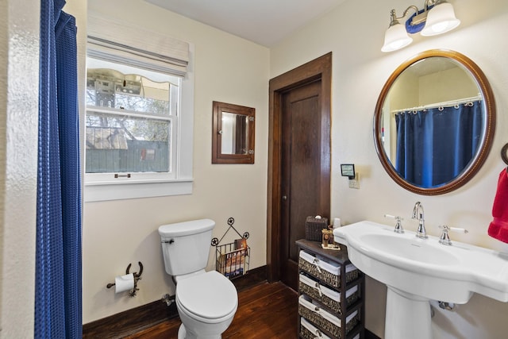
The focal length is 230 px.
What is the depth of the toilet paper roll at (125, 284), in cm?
164.7
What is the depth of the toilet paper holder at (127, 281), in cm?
174.5
